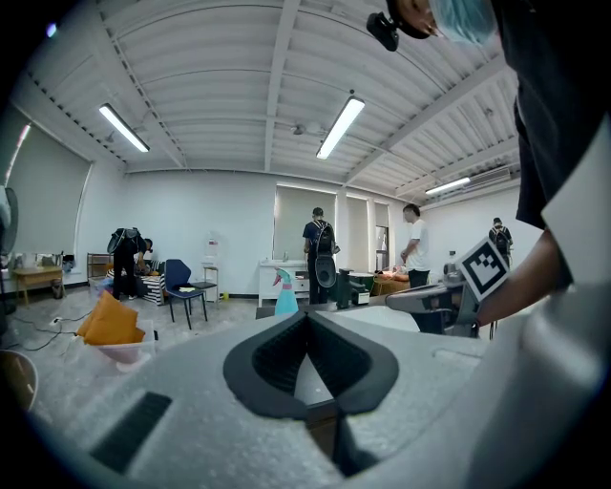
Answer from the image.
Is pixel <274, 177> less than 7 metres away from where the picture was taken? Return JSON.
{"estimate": true}
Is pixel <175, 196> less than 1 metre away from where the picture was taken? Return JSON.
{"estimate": false}
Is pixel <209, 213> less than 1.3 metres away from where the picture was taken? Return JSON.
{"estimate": false}
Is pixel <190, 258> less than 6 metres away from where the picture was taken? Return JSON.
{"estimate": true}
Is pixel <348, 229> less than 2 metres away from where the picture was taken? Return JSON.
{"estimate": false}
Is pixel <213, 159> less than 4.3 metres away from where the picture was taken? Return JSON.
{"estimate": true}
